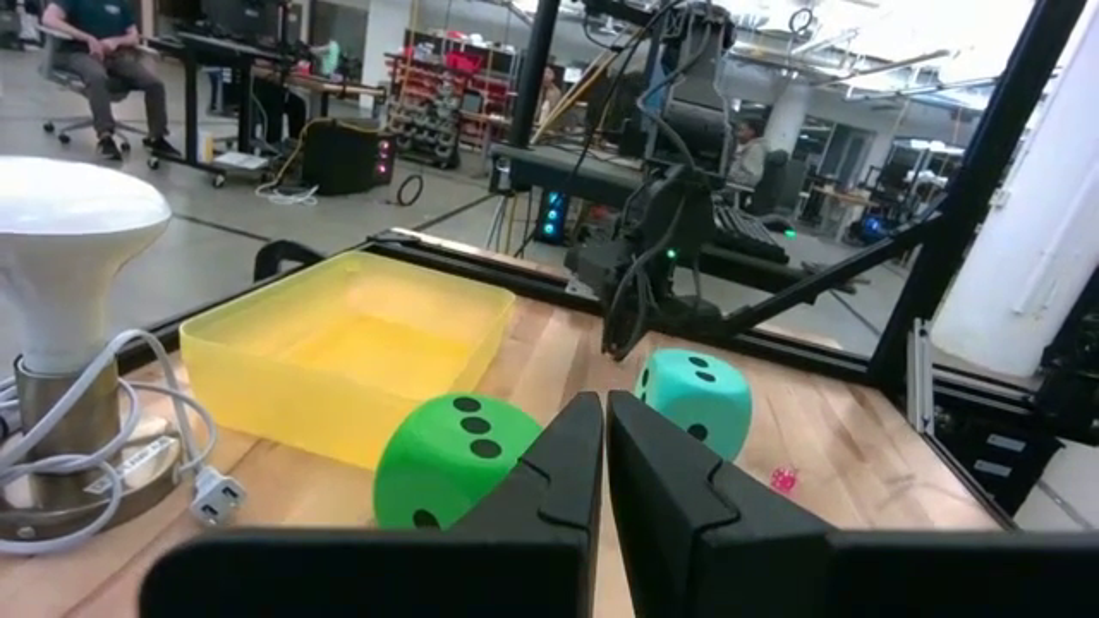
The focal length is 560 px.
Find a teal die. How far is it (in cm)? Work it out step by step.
Position in the image: (692, 387)
Edges: (650, 358), (749, 427)
Size in pixels = sqrt((749 - 650)**2 + (427 - 358)**2) = 121 px
Physical size ~ 9.3 cm
Depth = focal length * physical size / size in pixels = 560 * 9.3 / 121 = 43.0 cm
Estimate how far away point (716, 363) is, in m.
0.47
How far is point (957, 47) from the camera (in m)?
4.03
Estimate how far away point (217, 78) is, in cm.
440.7
